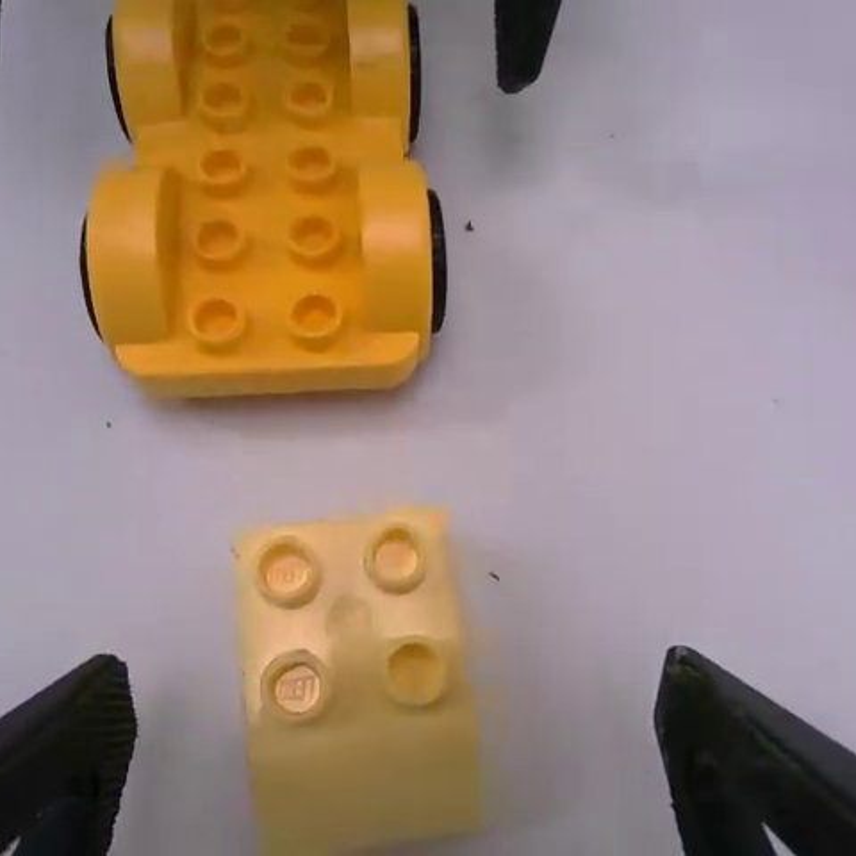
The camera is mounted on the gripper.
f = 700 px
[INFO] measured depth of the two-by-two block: 10 cm
